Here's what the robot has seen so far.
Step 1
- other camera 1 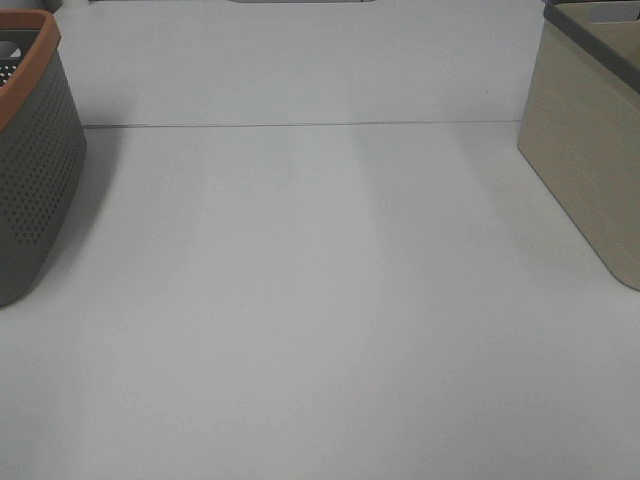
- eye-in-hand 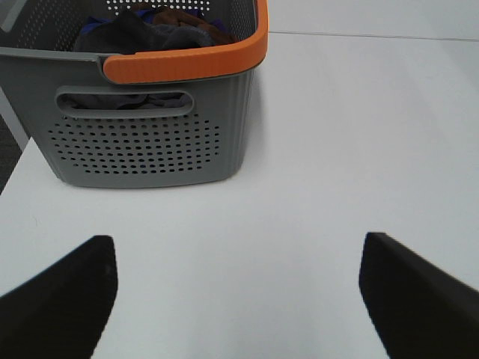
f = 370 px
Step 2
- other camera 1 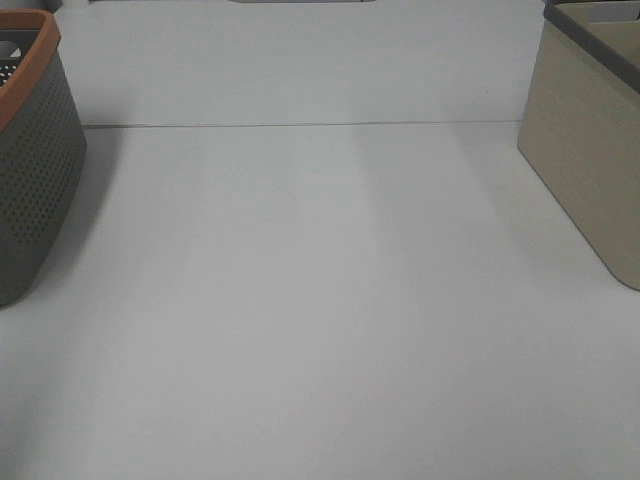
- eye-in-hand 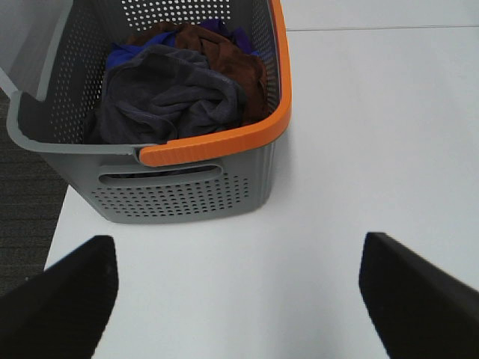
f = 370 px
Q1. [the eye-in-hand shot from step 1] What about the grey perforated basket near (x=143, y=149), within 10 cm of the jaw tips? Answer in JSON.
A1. {"value": false}

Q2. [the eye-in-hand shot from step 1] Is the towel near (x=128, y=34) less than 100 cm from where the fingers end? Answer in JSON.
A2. {"value": true}

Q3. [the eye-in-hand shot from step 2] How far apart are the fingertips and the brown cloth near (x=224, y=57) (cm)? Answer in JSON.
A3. {"value_cm": 43.6}

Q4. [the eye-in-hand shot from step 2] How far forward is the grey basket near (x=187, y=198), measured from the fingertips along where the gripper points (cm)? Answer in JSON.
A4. {"value_cm": 25.9}

